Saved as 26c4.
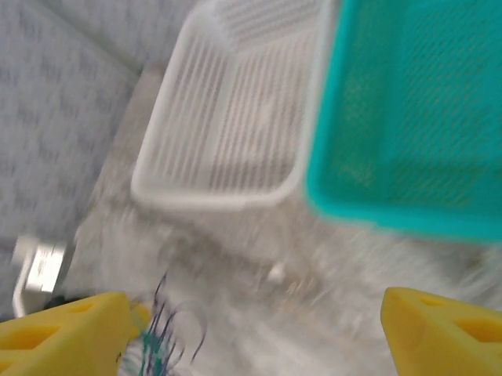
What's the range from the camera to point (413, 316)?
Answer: 0.077 metres.
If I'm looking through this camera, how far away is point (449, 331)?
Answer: 0.065 metres.
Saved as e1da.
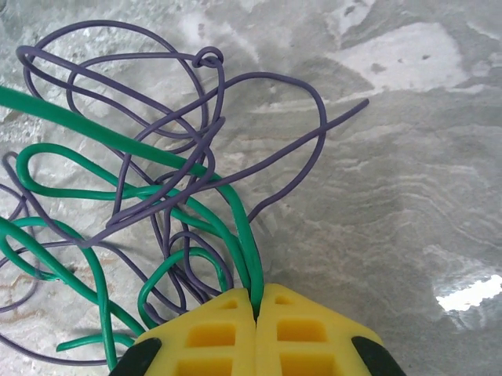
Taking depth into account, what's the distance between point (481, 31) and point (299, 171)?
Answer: 0.063 metres.
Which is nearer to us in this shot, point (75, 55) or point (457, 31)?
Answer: Point (457, 31).
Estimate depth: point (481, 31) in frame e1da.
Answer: 0.083 metres.
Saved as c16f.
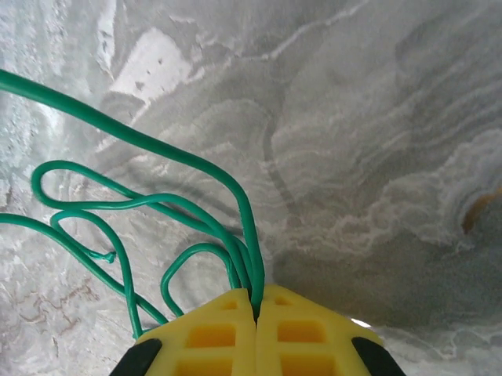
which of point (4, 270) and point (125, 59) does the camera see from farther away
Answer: Point (4, 270).
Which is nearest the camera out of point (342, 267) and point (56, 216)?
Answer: Point (342, 267).
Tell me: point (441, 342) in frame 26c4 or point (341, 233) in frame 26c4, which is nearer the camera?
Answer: Point (441, 342) in frame 26c4.
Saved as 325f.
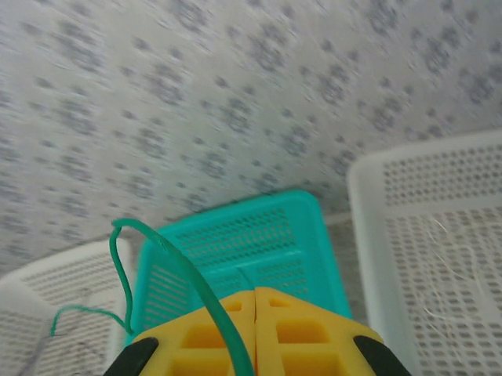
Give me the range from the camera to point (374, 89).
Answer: 0.353 metres.
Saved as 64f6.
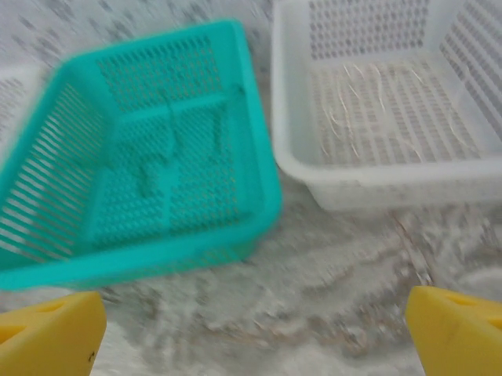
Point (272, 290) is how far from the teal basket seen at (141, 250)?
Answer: 0.130 metres.
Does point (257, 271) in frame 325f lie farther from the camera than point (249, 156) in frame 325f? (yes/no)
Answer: Yes.
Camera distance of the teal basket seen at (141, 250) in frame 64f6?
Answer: 0.209 metres.
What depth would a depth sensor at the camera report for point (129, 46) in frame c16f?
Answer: 0.100 metres.
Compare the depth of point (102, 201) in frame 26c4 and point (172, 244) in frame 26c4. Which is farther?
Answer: Point (102, 201) in frame 26c4.
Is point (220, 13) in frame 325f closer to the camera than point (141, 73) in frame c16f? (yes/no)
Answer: No.
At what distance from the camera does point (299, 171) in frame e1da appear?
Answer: 0.099 metres.
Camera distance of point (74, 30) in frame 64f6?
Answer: 0.441 metres.
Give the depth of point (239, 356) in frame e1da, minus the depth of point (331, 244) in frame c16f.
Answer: -0.028 metres.
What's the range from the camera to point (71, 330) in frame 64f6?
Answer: 0.079 metres.
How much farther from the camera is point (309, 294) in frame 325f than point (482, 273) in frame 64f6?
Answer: 0.169 metres.
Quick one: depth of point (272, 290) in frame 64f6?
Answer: 0.283 metres.
